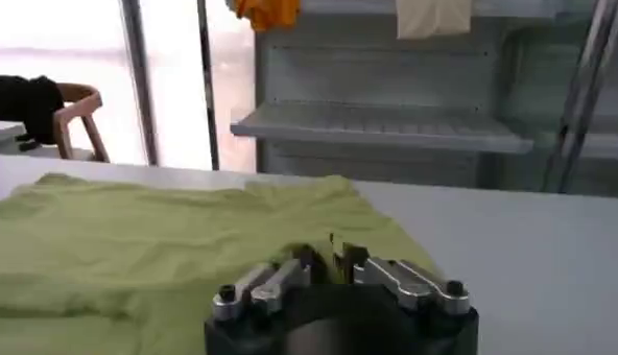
[request] I want to know how far the surface at <47, 232> is from the camera. Give it in cm. Just the number.
[reply] 38.3
[request] I want to know how far the surface at <411, 165> is from the camera. Give it in cm. Just the number.
[reply] 140.2
[request] I want to know how far the surface at <471, 28> is from the camera. Give it in cm. Just the number.
[reply] 121.2
[request] I want to know how far the surface at <570, 269> is from the camera. Give it in cm. Just the number.
[reply] 32.0
[request] I want to know how far the surface at <271, 211> is from the camera. Give it in cm. Just the number.
[reply] 42.8
[request] I want to know how far the surface at <228, 90> is from the camera. Give it in cm. Just the number.
[reply] 167.8
[request] Please verify whether the lens is less than 19 cm from the surface at <183, 252>.
[reply] no
[request] What is the true 3D distance from the surface at <411, 165> to the surface at <183, 252> in cm? Just the number.
[reply] 119.4
